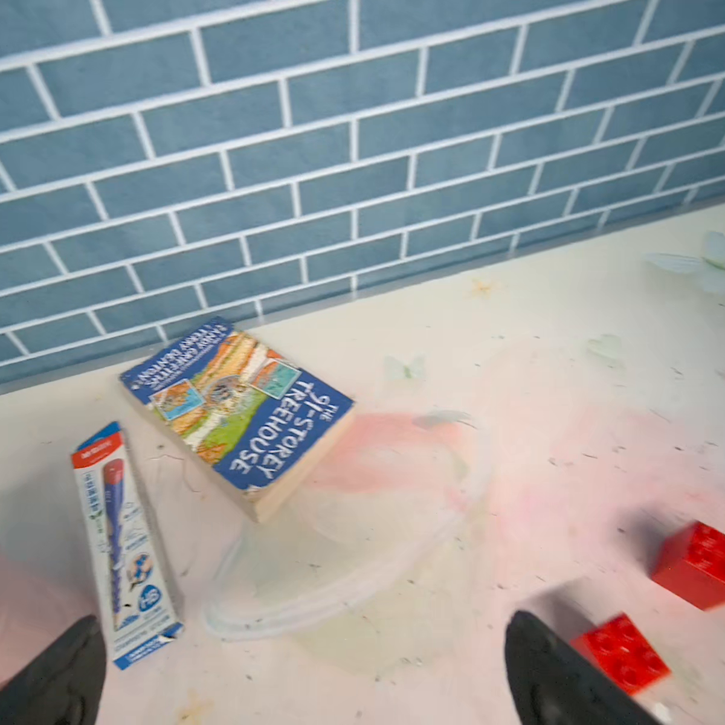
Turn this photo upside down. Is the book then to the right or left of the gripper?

Right

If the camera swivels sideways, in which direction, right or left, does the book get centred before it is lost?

Left

